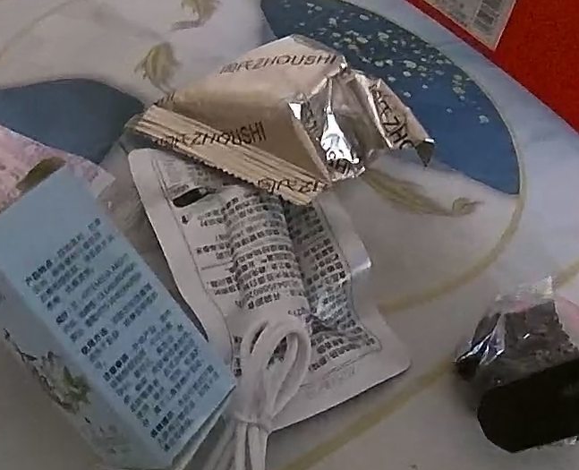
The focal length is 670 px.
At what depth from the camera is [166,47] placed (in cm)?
30.7

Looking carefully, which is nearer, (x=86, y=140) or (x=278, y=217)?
(x=278, y=217)

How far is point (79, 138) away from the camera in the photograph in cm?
25.1

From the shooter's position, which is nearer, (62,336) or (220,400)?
(62,336)

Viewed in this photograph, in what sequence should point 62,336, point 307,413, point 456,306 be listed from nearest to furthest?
point 62,336 → point 307,413 → point 456,306

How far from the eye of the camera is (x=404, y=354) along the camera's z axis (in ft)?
0.680

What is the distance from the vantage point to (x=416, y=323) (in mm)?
220

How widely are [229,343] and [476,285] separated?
10.3 centimetres

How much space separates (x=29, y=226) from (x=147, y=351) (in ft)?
0.128

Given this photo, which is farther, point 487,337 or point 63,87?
point 63,87

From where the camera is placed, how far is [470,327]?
8.82 inches

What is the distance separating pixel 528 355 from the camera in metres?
0.191

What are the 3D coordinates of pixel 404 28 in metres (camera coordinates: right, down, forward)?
(0.067, -0.120, 0.369)

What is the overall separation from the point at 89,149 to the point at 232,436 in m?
0.134

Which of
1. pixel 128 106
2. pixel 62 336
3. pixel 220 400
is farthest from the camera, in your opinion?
pixel 128 106

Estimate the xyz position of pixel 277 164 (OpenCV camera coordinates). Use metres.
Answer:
(-0.004, -0.023, 0.216)

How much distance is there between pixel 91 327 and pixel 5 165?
0.066 m

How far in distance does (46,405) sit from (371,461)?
9.4 cm

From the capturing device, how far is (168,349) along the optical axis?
152mm

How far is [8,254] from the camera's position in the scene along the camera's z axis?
0.431ft

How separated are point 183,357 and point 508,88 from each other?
26.7cm

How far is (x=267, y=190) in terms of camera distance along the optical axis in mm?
214

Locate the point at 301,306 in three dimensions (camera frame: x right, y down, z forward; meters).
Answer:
(0.003, 0.021, 0.195)
